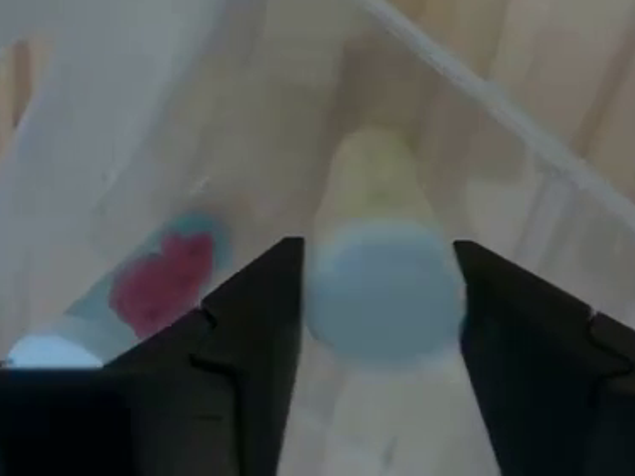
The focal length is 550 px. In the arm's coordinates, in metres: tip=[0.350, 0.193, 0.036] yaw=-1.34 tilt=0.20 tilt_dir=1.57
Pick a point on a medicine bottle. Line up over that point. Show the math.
Medicine bottle: at (377, 230)
Where the gripper would land: (388, 270)
Offset right in the picture ≈ 0.000 m
Offset up in the picture ≈ 0.016 m
Picture right, in the arm's axes = (cos(yaw), sin(yaw)) = (cos(-1.34), sin(-1.34)) = (0.229, -0.973)
Picture up, in the arm's axes = (-sin(yaw), cos(yaw)) = (0.973, 0.229)
Move = offset right · picture right + offset up · picture up = 0.000 · (0.229, -0.973) + 0.016 · (0.973, 0.229) = (0.016, 0.004) m
New position = tip + move = (0.350, 0.193) + (0.016, 0.004) = (0.366, 0.197) m
Length of the move = √(0.016² + 0.004²) = 0.016 m
Lined up already (within 0.02 m)? 0.016 < 0.02, so yes
